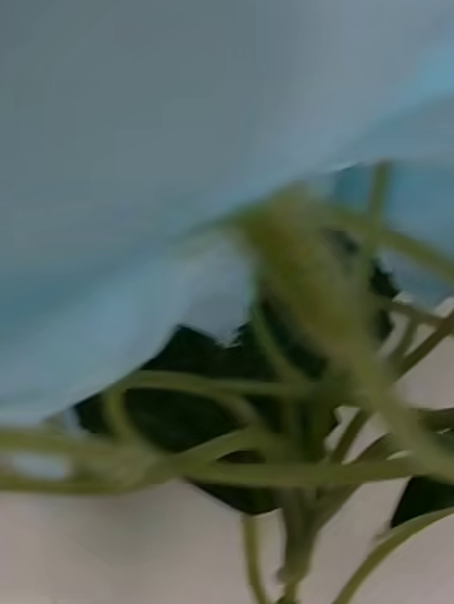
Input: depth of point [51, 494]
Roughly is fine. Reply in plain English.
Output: Point [51, 494] appears at a camera distance of 13cm.
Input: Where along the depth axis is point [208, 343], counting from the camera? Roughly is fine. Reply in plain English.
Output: The camera sees point [208, 343] at a depth of 13cm.
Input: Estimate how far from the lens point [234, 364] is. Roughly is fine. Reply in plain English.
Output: The estimated depth of point [234, 364] from the camera is 13cm.
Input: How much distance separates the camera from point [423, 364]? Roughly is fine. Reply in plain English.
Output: By my estimate, point [423, 364] is 13cm from the camera.
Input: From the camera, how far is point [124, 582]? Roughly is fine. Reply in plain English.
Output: Point [124, 582] lies at roughly 13cm from the camera.
